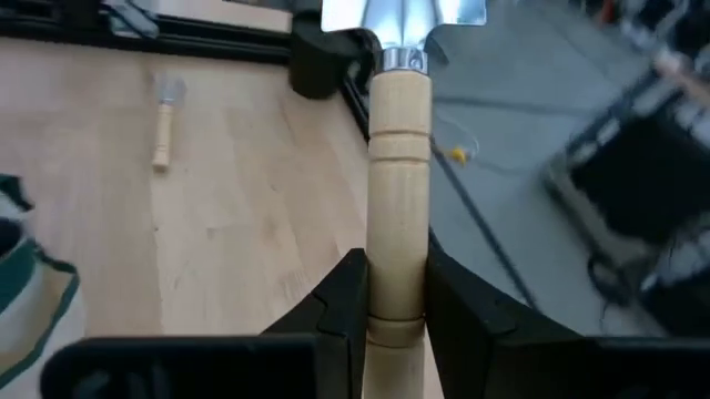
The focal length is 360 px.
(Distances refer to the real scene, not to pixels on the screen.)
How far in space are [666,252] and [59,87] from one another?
95.66 inches

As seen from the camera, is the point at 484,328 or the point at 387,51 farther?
the point at 387,51

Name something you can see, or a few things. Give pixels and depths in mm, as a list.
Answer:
- wooden-handled trowel (399, 166): 92 mm

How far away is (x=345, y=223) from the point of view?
455 millimetres

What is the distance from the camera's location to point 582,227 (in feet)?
7.180

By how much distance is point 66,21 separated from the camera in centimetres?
46.1

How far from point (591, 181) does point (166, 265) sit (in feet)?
8.006

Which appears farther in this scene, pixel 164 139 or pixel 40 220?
pixel 164 139

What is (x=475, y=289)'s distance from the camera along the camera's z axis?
7.5cm

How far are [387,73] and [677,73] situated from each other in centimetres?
259.3

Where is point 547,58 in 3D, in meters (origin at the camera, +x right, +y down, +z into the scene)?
(2.099, -1.609, 3.927)

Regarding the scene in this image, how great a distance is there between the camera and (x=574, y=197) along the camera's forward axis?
7.373 ft

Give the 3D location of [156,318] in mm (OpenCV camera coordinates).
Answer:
(-178, 102, 316)

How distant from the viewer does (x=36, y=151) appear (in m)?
0.369

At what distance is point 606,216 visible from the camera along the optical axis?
207.8cm

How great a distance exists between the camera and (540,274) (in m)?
1.811

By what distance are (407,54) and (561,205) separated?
2.517m

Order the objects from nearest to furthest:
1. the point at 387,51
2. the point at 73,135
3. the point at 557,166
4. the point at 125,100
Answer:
1. the point at 387,51
2. the point at 73,135
3. the point at 125,100
4. the point at 557,166
